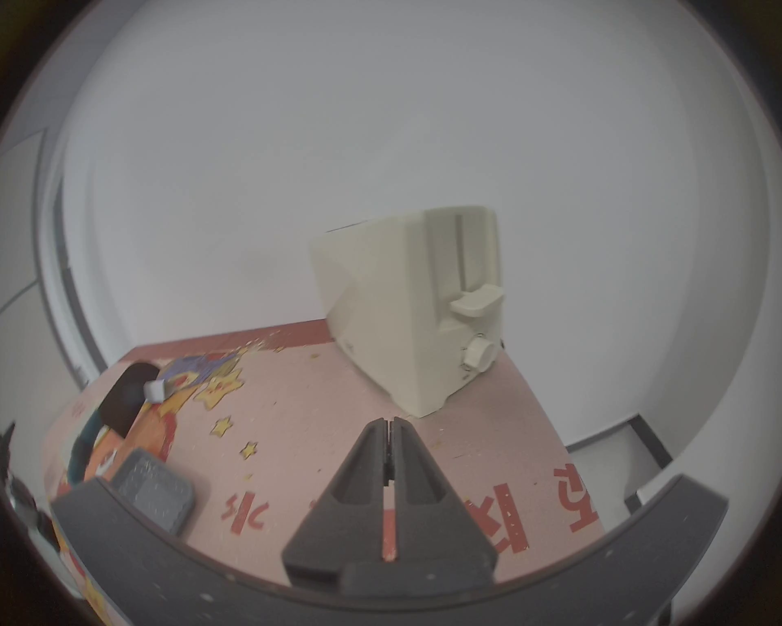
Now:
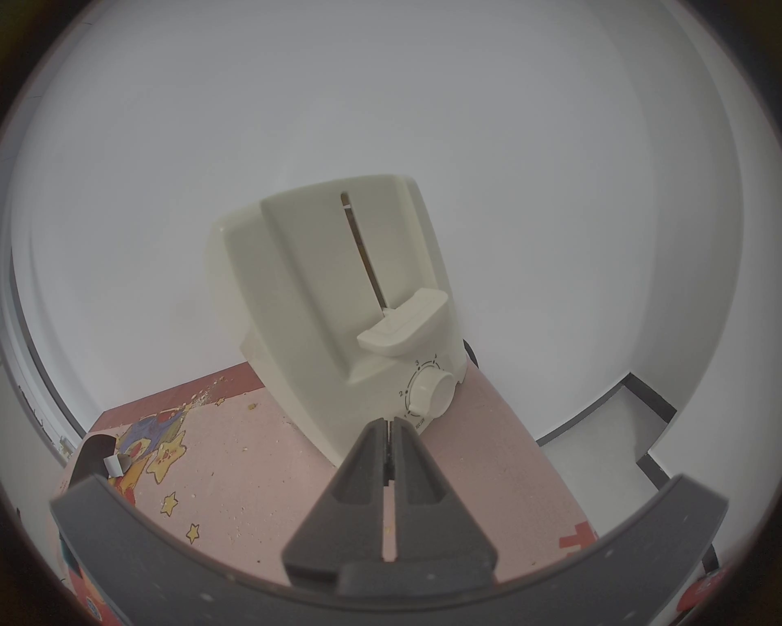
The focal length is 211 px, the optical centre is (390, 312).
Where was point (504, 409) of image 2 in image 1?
[525, 384]
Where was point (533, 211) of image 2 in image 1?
[575, 243]
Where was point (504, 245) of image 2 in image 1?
[545, 267]
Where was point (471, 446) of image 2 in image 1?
[499, 402]
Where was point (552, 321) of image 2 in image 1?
[574, 344]
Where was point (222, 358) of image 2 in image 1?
[281, 314]
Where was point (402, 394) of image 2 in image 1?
[462, 349]
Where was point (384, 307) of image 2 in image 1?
[463, 290]
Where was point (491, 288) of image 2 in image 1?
[527, 302]
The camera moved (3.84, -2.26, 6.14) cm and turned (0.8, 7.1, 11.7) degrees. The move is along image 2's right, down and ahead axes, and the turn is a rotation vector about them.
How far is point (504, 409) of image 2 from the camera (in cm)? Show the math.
Match in image 1: (525, 384)
Lens distortion: too large to triangulate
Depth by eye ≈ 13.2 cm
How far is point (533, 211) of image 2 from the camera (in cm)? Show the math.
Match in image 1: (575, 243)
Lens distortion: too large to triangulate
Depth by eye ≈ 29.8 cm
